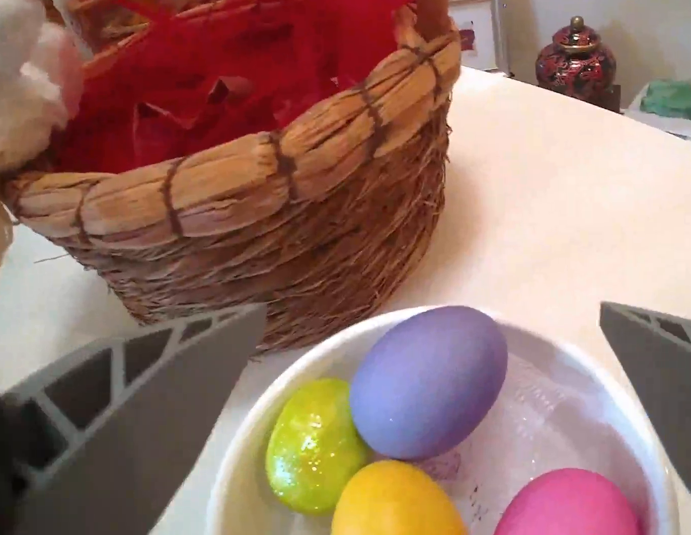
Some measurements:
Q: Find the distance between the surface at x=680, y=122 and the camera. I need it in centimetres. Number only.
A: 100.2
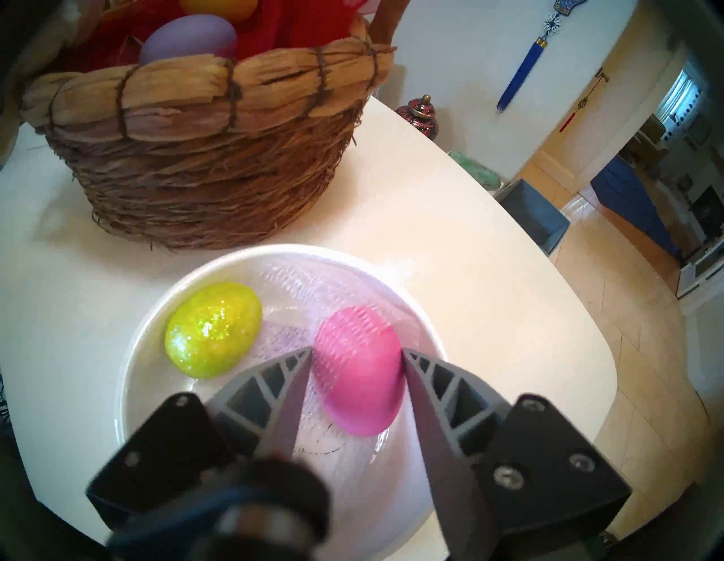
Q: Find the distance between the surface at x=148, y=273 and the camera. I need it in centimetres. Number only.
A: 16.5
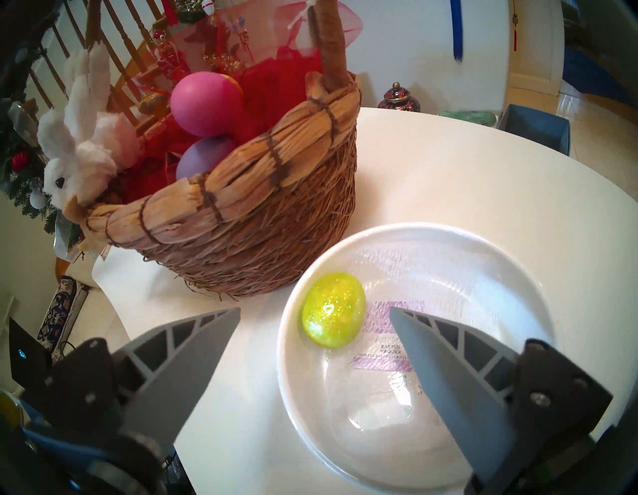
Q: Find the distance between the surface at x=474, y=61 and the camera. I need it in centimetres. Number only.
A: 93.8
